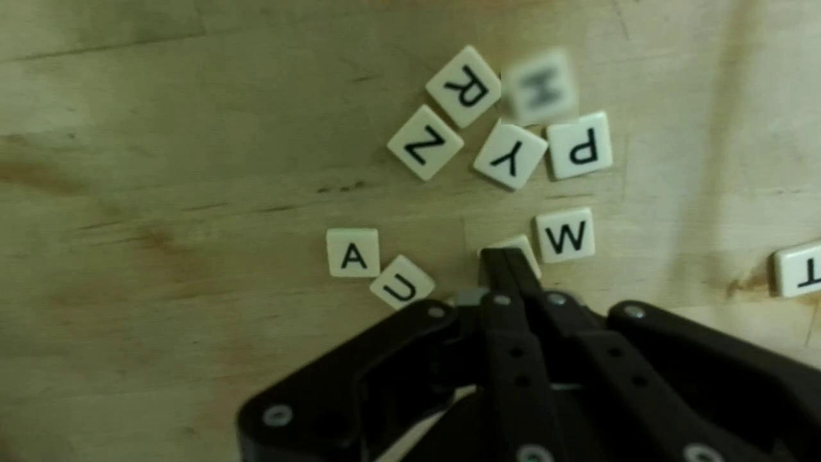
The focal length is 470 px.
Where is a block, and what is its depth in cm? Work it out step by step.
Position in the image: (465, 85)
Edge pixels: (442, 108), (490, 66)
Size in the image = √((490 - 442)² + (108 - 66)²) = 64 px
Actual size ≈ 1.9 cm
Distance = focal length · actual size / size in the image = 470 · 1.9 / 64 = 14.0 cm
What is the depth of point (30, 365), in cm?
20.7
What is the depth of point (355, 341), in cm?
10.8
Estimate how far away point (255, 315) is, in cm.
19.1
